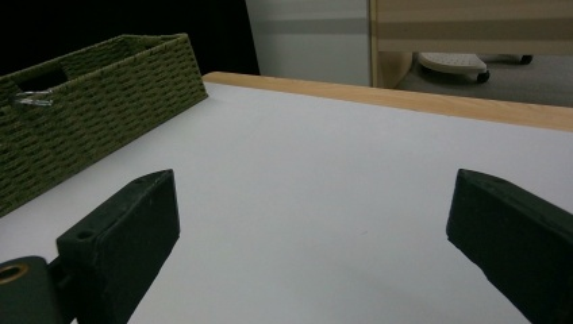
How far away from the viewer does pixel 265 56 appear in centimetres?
183.9

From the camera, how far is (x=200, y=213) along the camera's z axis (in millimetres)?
317

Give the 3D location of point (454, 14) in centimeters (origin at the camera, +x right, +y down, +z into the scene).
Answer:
(68.4, -59.8, 118.0)

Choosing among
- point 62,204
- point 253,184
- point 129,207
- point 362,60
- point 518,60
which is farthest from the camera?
point 518,60

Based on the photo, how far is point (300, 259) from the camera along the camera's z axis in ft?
0.816

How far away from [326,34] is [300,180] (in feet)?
4.568

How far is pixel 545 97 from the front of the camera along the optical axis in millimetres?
1395

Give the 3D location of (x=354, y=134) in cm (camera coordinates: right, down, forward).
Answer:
(8.9, -3.6, 38.2)

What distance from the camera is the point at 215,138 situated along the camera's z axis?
17.47 inches

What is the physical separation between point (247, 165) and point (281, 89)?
26.4 centimetres

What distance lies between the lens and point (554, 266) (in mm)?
62

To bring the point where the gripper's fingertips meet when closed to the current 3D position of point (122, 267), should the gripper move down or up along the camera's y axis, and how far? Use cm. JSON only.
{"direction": "down", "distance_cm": 1.7}

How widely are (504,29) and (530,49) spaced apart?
12.1 centimetres

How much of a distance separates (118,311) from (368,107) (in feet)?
1.359

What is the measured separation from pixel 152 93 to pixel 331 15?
4.024 ft

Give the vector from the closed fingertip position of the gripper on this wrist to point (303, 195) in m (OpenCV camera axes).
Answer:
(0.010, 0.029, 0.199)

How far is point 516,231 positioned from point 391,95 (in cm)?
45.1

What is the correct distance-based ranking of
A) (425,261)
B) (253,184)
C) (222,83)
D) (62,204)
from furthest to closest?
(222,83), (62,204), (253,184), (425,261)

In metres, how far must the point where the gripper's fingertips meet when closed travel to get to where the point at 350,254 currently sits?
0.156

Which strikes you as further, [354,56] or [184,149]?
[354,56]

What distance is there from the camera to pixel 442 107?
0.427 meters

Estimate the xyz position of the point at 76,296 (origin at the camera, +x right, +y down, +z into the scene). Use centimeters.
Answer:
(-4.2, 2.7, 5.9)

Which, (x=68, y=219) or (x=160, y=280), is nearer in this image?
(x=160, y=280)

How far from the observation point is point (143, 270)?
0.072 meters

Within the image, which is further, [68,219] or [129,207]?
[68,219]

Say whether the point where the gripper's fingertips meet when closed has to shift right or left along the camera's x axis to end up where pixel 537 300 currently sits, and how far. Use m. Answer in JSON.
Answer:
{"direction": "right", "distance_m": 0.049}

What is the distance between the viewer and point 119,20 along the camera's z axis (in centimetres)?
102.8
